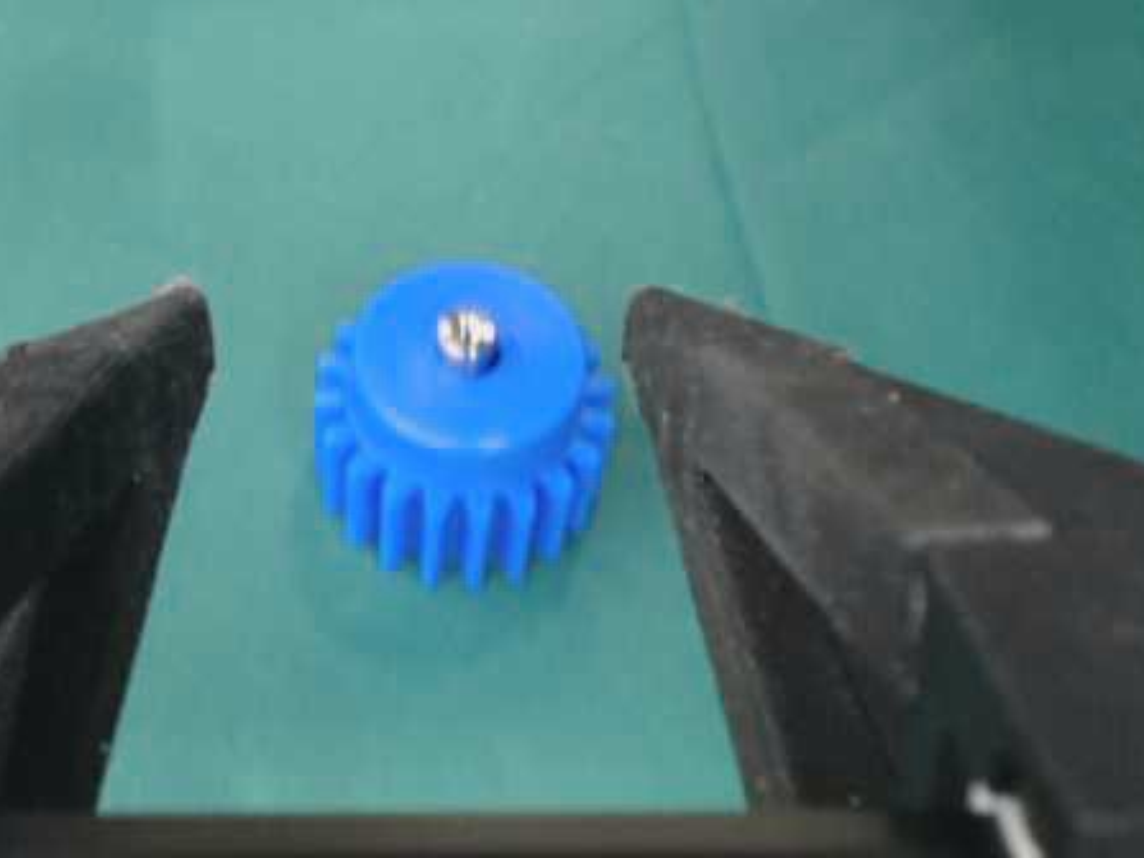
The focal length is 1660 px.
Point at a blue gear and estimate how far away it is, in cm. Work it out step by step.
Location: (451, 467)
Endpoints: (465, 265), (465, 577)
Apparent size = 577 − 265 = 312 px
Physical size ≈ 6.7 cm
Distance from the camera = focal length × physical size / apparent size = 1660 × 6.7 / 312 = 35.6 cm
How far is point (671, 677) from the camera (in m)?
0.348
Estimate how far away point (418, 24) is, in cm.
46.9
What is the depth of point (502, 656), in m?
0.349
